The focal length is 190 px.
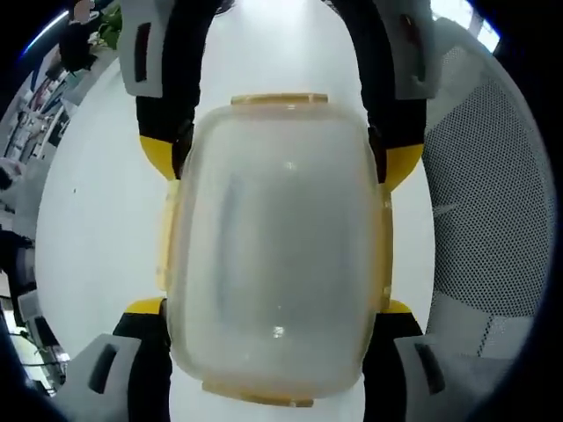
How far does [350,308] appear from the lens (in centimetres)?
11.3

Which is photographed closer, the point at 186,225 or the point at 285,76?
the point at 186,225

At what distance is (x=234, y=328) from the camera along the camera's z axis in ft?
0.382

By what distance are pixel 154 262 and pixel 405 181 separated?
0.874 feet

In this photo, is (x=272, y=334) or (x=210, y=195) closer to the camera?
(x=272, y=334)

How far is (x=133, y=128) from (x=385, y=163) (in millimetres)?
340

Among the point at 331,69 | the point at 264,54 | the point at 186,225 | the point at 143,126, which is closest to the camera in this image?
the point at 143,126

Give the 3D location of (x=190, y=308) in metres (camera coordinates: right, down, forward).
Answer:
(-0.067, 0.074, 0.121)

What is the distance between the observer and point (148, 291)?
15.2 centimetres

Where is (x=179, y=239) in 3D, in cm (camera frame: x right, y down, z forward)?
(-7.9, 2.1, 13.6)

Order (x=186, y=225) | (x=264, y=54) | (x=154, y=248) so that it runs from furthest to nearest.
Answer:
(x=264, y=54) > (x=154, y=248) > (x=186, y=225)

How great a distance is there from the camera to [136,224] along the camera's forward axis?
0.171 m

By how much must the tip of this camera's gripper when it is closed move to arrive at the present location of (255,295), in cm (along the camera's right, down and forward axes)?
(-1.2, 0.8, -0.1)

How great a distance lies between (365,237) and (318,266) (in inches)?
1.63

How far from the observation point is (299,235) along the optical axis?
0.133 m

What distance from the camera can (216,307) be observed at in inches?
4.77

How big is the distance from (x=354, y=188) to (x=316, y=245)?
2.11 inches

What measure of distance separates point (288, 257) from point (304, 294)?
1.18 inches

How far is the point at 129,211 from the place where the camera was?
17.7 cm

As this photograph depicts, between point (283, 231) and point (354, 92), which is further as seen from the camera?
point (354, 92)

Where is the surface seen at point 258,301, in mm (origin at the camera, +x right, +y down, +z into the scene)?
(-13, 62, 122)

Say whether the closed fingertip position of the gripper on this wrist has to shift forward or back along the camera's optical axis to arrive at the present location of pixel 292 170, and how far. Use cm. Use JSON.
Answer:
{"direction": "forward", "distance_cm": 2.0}

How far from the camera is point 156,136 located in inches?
2.81

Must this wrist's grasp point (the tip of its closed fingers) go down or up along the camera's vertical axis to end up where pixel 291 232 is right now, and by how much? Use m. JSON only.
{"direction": "up", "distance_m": 0.037}

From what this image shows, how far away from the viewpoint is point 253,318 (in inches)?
4.66

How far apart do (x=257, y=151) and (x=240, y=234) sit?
69mm

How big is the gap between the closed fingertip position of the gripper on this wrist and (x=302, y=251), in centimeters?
3.2
